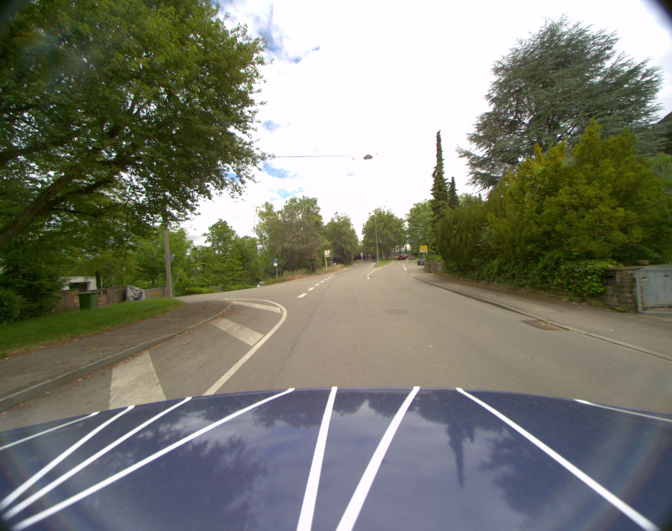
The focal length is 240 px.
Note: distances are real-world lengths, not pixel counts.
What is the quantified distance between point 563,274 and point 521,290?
7.72ft

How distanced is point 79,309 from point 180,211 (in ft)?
38.3

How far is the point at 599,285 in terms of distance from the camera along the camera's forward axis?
6254 mm

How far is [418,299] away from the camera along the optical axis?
1234 cm

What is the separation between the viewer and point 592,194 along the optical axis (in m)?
7.16

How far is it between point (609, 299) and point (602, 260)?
39.6 inches

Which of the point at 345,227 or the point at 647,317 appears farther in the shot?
the point at 345,227

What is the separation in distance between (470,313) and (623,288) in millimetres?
3850

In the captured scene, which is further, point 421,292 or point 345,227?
point 345,227

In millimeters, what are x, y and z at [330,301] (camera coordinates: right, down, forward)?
(-263, 1533, 10454)

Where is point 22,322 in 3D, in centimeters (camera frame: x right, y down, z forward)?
(-1373, 248, 1053)

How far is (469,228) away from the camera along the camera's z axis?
1261 centimetres

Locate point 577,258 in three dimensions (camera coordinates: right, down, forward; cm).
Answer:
(671, -20, 679)

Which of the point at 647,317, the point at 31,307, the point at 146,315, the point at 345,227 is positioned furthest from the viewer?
the point at 345,227

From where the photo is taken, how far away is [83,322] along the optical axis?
29.1 feet

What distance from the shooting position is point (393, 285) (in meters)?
19.3

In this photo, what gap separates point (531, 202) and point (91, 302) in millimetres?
20295

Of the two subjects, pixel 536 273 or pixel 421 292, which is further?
pixel 421 292

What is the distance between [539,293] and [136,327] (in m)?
12.8

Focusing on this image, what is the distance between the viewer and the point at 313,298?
1174cm

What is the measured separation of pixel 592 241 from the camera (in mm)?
6519

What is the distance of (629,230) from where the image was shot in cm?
607

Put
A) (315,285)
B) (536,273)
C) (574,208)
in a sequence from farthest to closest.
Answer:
1. (315,285)
2. (536,273)
3. (574,208)
